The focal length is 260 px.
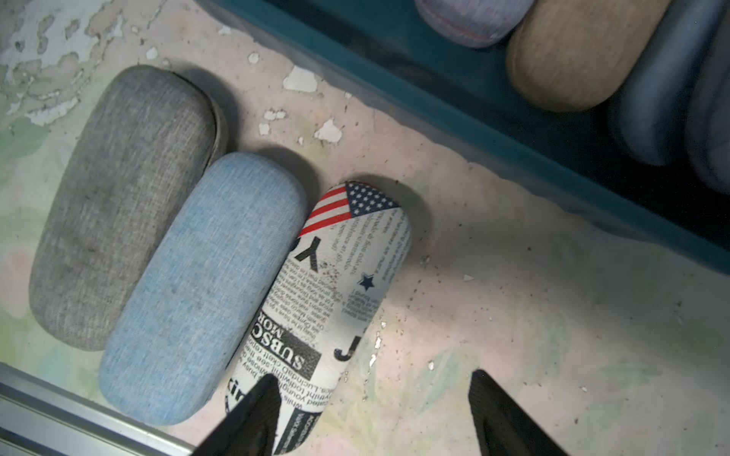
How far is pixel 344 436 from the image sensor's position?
183mm

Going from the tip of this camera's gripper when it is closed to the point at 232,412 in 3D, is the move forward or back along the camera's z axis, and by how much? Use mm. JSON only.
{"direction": "back", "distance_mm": 21}

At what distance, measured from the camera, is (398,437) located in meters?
0.183

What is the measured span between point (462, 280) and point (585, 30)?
0.138 metres

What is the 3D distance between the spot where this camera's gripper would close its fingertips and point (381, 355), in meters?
0.089

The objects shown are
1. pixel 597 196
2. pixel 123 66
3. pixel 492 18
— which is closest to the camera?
pixel 597 196

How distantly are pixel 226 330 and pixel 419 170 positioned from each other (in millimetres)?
145

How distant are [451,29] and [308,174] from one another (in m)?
0.109

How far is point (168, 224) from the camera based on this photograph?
141 mm

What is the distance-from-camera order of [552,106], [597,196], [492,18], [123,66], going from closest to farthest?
[597,196] < [492,18] < [552,106] < [123,66]

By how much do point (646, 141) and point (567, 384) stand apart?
0.152 meters

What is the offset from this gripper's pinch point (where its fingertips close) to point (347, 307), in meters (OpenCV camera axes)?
(-0.011, -0.014, 0.043)

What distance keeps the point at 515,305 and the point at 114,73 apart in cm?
30.3

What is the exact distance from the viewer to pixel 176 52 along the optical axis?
165mm

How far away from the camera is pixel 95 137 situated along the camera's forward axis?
13.3 centimetres

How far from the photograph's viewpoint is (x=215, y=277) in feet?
0.451

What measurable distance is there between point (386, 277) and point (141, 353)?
137 millimetres

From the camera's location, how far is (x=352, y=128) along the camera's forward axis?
0.168 m

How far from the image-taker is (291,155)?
0.168 meters

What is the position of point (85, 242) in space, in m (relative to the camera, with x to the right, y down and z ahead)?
(-0.151, 0.004, 0.137)

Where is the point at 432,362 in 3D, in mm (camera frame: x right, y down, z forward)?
(46, 83, 179)

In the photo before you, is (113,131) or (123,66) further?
(123,66)

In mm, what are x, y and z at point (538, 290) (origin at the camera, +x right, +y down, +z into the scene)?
(117, 36, 175)

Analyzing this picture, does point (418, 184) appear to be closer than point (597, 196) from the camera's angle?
No

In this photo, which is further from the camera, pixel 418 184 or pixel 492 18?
pixel 418 184

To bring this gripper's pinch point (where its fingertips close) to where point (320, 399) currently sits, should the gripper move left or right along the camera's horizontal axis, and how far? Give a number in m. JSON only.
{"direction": "left", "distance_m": 0.026}

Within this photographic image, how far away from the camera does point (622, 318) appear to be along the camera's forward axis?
176 mm
